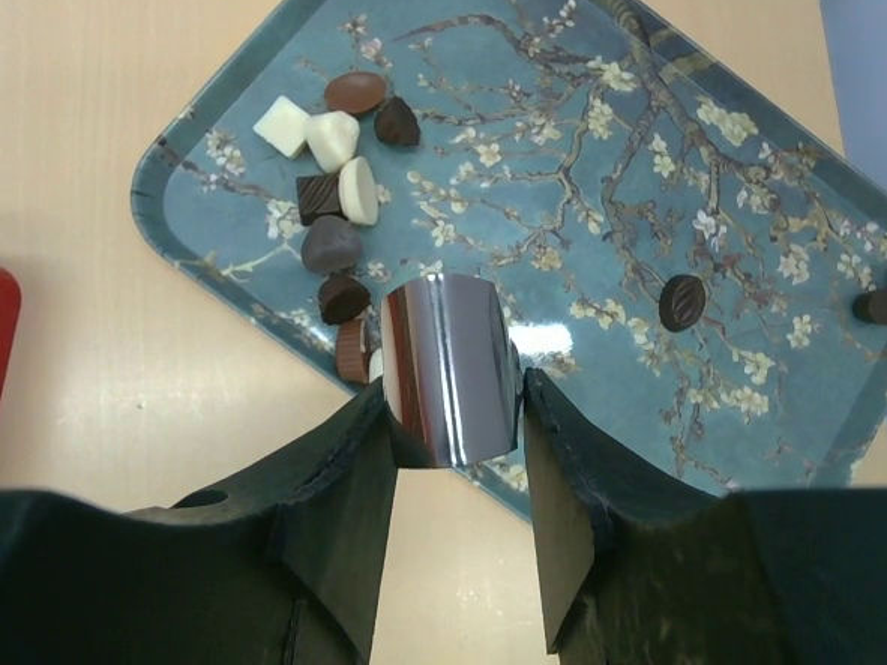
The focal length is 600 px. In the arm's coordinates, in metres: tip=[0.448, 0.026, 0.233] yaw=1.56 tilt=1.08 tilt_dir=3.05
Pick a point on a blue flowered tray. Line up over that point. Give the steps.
Blue flowered tray: pixel (601, 140)
Spot straight below the gripper: (462, 385)
Gap right in the picture ≈ 0.108 m
Gap up in the picture ≈ 0.168 m
Picture right, in the arm's axes = (cos(yaw), sin(yaw)) = (cos(1.56), sin(1.56)) = (0.011, 1.000)
Picture up, in the arm's axes = (-sin(yaw), cos(yaw)) = (-1.000, 0.011)
Move = gap right × picture right + gap up × picture up = 0.108 × (0.011, 1.000) + 0.168 × (-1.000, 0.011) = (-0.167, 0.110) m
New position = tip + move = (0.448, 0.026) + (-0.167, 0.110) = (0.281, 0.136) m
Distance to move = √((-0.167)² + 0.110²) = 0.200 m
Lined up before the move (within 0.02 m)? 0.200 ≥ 0.02, so no
